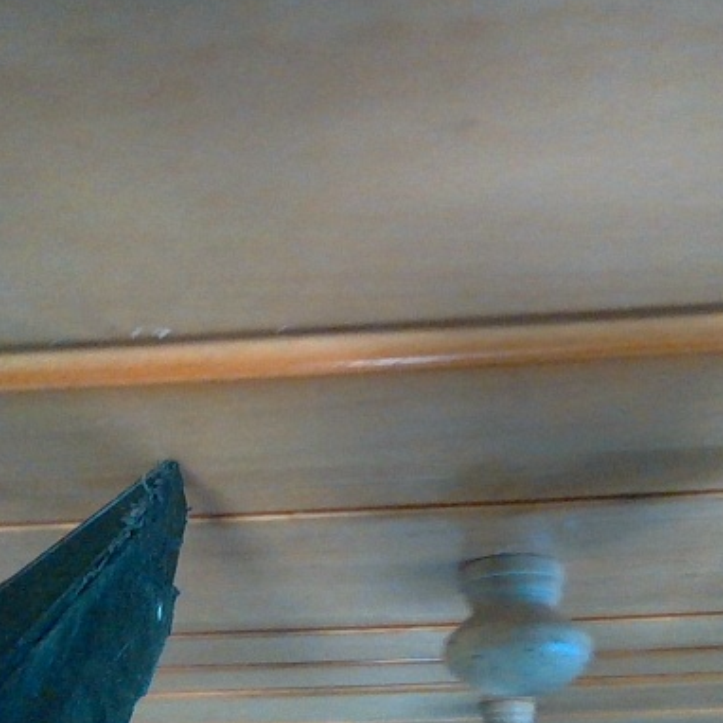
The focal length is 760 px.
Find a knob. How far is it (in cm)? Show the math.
Position in the image: (515, 644)
Edges: (443, 653), (591, 653)
Span in the image = 591 - 443 = 148 px
Physical span: about 2.7 cm
Distance = focal length * physical span / span in the image = 760 * 2.7 / 148 = 13.9 cm
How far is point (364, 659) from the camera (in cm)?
16.3
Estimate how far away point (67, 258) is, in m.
0.071
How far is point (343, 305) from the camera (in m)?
0.074
